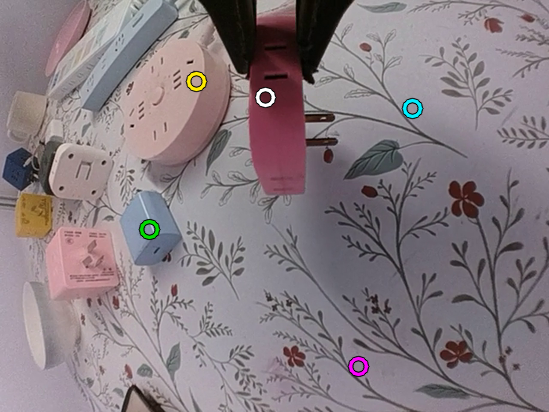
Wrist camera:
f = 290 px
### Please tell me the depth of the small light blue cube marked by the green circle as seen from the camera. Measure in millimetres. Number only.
192

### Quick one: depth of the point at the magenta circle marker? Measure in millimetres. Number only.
138

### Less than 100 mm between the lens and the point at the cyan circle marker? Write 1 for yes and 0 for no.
0

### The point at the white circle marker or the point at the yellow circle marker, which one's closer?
point at the white circle marker

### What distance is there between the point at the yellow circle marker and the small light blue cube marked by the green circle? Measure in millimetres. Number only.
107

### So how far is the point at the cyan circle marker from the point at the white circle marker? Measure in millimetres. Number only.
94

